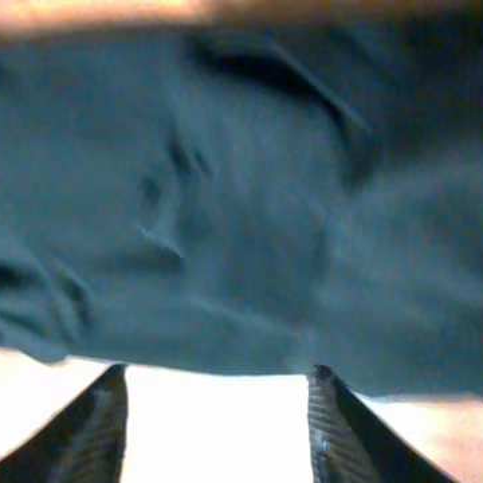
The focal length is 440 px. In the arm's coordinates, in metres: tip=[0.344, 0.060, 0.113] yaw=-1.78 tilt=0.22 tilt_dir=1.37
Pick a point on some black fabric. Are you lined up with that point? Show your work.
Black fabric: pixel (254, 200)
Going straight down, the gripper lands at: (277, 207)
Offset right in the image ≈ -0.012 m
Offset up in the image ≈ 0.002 m
Image right, in the arm's axes = (cos(yaw), sin(yaw)) = (cos(-1.78), sin(-1.78)) = (-0.208, -0.978)
Image up, in the arm's axes = (-sin(yaw), cos(yaw)) = (0.978, -0.208)
Move = offset right × image right + offset up × image up = -0.012 × (-0.208, -0.978) + 0.002 × (0.978, -0.208) = (0.004, 0.011) m
New position = tip + move = (0.344, 0.060) + (0.004, 0.011) = (0.348, 0.071) m
Distance to move = √(0.004² + 0.011²) = 0.012 m
Lined up (within 0.02 m)? 0.012 < 0.02, so yes
